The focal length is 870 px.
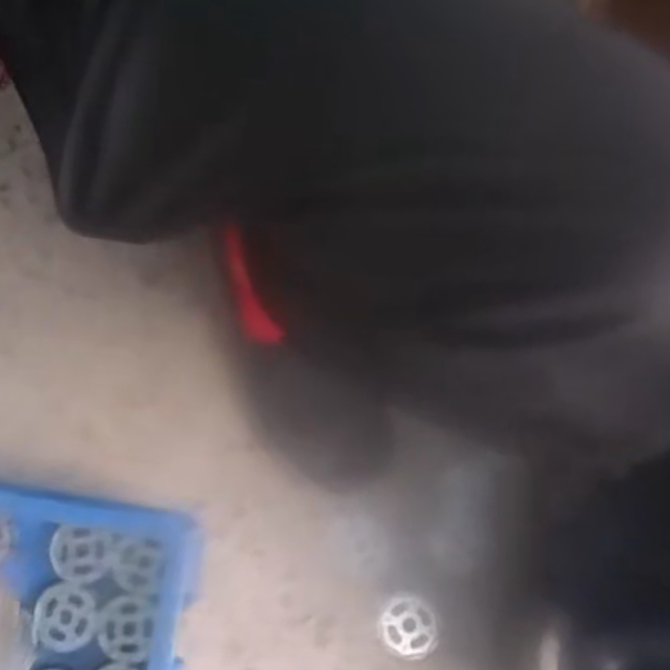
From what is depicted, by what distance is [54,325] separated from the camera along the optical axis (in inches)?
29.30

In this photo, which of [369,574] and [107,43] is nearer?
[107,43]

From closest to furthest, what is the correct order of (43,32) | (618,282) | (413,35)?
(618,282), (413,35), (43,32)

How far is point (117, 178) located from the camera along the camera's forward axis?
412mm

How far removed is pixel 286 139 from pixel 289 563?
44.6cm

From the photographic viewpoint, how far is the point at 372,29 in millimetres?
360

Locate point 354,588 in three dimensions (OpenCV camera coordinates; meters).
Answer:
(0.015, 0.204, 0.719)

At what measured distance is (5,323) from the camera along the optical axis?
744mm

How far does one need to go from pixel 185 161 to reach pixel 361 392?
0.336 meters

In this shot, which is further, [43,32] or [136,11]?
[43,32]

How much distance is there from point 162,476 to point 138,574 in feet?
0.266

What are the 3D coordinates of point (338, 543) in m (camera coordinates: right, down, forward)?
(0.003, 0.170, 0.726)

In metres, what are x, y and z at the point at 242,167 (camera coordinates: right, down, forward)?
(-0.042, -0.076, 0.388)

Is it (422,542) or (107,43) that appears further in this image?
(422,542)

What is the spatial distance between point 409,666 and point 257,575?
0.458 ft

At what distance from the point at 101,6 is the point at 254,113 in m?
0.090

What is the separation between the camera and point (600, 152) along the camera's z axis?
0.313 metres

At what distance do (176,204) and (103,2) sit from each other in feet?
0.323

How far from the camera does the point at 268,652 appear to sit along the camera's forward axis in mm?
720

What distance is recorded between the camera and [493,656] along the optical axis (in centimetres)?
71.6

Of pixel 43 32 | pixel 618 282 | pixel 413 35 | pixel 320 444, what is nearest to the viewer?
pixel 618 282

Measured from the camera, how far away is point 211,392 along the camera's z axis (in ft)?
2.435

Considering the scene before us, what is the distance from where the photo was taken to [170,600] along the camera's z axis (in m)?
0.590
